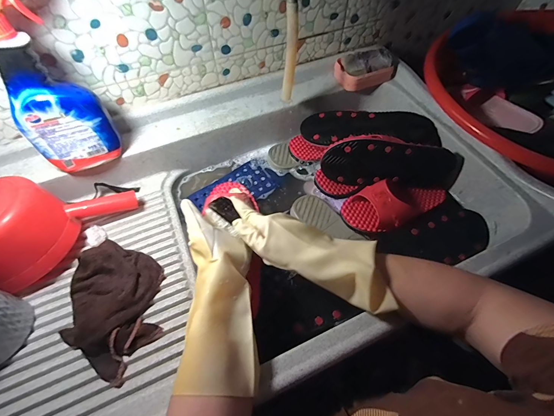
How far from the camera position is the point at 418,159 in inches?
23.54

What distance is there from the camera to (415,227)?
54.1cm

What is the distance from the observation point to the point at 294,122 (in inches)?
25.98

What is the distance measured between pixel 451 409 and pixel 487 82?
65.9 cm

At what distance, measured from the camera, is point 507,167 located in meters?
0.516

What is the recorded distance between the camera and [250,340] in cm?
34.4

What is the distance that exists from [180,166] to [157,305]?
31.0 centimetres

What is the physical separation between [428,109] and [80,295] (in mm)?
735

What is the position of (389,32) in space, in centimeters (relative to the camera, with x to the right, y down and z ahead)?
(27.1, -42.4, 70.5)

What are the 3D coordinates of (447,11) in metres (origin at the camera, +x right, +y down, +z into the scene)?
(0.425, -0.489, 0.726)

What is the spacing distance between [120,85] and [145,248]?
30.7cm

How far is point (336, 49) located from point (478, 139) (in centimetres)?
36.7

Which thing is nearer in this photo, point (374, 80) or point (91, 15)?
point (91, 15)

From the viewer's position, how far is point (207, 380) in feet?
0.960

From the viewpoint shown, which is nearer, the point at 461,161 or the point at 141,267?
the point at 141,267

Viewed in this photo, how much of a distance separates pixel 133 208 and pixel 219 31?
0.366m

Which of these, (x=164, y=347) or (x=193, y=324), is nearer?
(x=193, y=324)

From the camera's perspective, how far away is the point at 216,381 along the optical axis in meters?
0.296

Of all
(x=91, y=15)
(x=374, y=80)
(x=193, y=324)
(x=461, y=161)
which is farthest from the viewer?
(x=374, y=80)

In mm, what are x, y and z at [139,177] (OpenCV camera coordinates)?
(-285, -63, 598)

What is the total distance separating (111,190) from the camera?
58.5 cm

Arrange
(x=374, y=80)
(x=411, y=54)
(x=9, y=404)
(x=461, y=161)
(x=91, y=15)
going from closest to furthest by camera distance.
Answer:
1. (x=9, y=404)
2. (x=91, y=15)
3. (x=461, y=161)
4. (x=374, y=80)
5. (x=411, y=54)

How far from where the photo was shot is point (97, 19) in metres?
0.453
